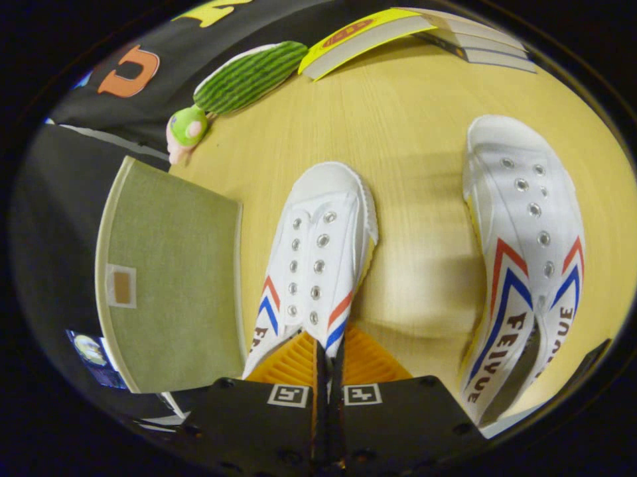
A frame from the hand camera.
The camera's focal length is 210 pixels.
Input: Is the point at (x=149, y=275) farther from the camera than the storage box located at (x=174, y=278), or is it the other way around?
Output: the storage box located at (x=174, y=278)
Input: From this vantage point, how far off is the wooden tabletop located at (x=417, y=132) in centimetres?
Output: 16 cm
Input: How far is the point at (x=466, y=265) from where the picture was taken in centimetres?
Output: 12 cm
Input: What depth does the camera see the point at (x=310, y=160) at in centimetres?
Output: 22 cm
